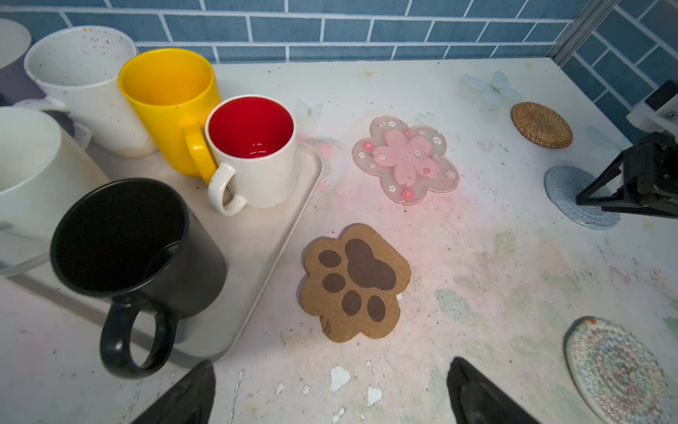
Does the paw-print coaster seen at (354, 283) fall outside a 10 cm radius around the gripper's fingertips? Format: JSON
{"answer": true}

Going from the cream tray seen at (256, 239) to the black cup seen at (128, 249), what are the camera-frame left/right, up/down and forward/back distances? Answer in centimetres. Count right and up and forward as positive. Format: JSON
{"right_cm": -9.4, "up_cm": -0.5, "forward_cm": -5.9}

